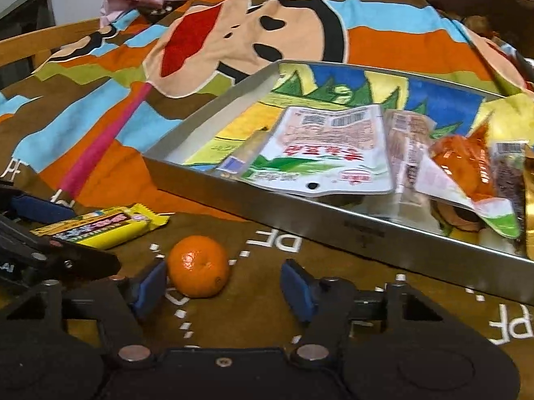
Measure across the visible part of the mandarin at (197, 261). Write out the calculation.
True size ~ 3.4 cm
Edge pixels: (195, 235), (202, 298)
Size in the image = sqrt((202 - 195)**2 + (298 - 235)**2) = 63 px
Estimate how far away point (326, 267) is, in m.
0.162
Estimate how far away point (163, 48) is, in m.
0.399
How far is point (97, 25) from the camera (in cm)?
69.1
